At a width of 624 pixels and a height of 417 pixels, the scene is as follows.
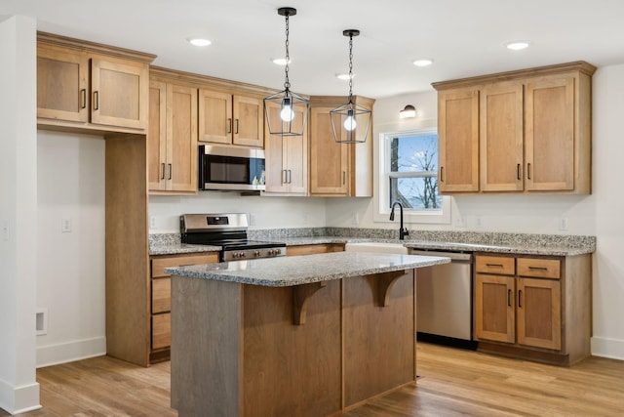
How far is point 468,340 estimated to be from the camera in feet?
16.6

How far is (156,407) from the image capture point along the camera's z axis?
362 centimetres

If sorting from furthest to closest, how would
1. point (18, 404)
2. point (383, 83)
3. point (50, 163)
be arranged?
point (383, 83) → point (50, 163) → point (18, 404)

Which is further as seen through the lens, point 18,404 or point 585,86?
point 585,86

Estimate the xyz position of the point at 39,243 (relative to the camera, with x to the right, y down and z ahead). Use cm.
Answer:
(-206, 27, 455)

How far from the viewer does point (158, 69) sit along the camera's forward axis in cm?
489

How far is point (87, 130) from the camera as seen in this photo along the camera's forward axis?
4430mm

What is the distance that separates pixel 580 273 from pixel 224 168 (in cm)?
310

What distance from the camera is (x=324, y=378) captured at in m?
3.43

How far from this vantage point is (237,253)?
5.04m

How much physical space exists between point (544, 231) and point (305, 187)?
2.32 m

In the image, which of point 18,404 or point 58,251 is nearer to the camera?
point 18,404

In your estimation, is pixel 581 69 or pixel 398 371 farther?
pixel 581 69

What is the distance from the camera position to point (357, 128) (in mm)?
6168

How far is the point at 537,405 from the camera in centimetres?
365

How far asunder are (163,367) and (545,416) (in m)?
2.69

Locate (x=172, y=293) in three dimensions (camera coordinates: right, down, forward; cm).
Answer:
(-78, 48, 336)

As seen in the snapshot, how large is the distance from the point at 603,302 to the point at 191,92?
3845 mm

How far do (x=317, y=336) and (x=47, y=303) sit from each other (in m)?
2.39

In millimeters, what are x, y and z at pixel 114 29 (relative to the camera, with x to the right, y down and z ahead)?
(-1277, -1154, 3881)

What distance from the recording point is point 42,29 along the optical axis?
3859mm

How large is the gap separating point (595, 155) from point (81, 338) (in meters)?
4.41

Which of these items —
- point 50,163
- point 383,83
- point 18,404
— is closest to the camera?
point 18,404
